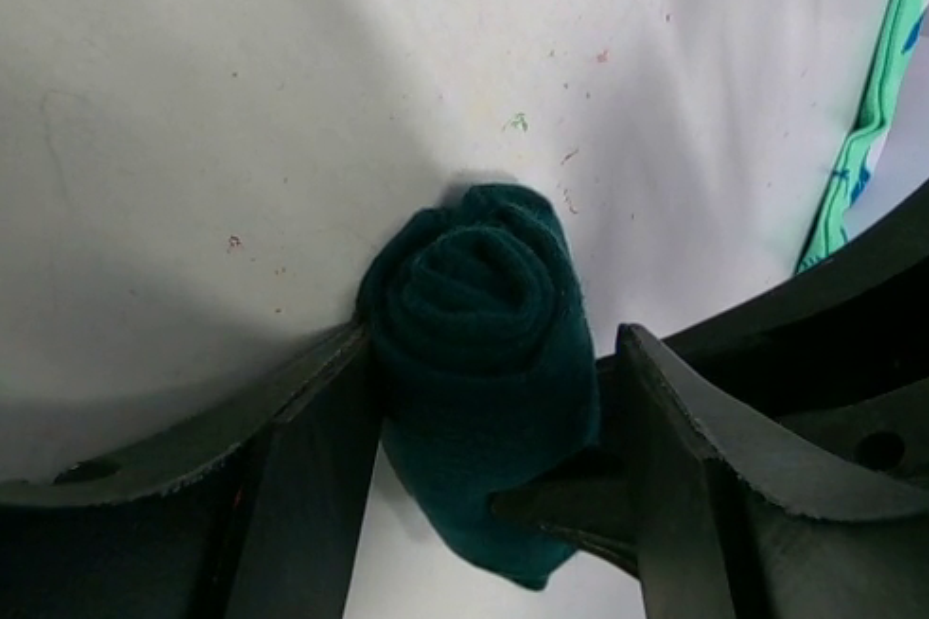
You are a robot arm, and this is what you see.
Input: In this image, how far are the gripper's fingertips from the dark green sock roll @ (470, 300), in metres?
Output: 0.019 m
